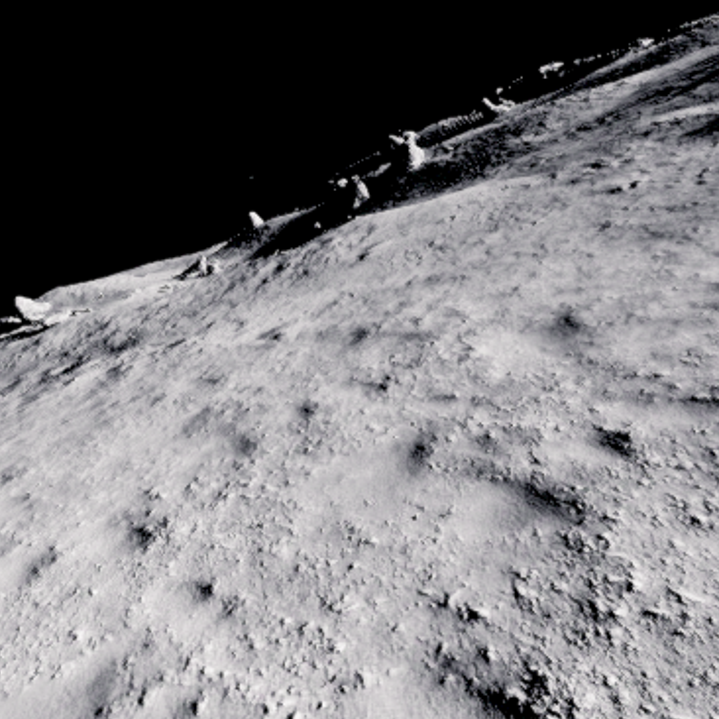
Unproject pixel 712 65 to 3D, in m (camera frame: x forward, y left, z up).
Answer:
(36.99, -18.68, 15.72)

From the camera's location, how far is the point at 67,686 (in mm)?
4462

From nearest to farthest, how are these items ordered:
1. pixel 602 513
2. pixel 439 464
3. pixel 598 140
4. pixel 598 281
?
pixel 602 513 < pixel 439 464 < pixel 598 281 < pixel 598 140

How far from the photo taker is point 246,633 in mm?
4803

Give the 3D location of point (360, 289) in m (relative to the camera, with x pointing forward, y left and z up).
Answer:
(17.69, 0.07, 1.90)

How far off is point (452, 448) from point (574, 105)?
53.4 meters

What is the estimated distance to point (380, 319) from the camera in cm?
1343

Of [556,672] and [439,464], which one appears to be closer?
[556,672]

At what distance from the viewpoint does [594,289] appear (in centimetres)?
1081

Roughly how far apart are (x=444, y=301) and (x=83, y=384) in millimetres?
9737

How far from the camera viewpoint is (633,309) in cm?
947

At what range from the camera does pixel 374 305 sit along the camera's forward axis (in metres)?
15.0

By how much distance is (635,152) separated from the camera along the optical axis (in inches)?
896

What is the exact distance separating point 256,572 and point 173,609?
2.58 ft

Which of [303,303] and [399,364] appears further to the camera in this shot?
[303,303]

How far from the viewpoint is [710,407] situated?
6.50 m

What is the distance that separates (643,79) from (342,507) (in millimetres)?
55472

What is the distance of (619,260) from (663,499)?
7.46 m

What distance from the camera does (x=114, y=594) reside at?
5497 millimetres

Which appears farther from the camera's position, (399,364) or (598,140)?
(598,140)

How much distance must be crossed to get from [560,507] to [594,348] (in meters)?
3.69

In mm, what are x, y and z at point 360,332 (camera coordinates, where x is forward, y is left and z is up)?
(12721, 46, 506)

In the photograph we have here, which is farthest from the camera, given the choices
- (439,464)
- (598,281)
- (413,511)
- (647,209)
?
(647,209)
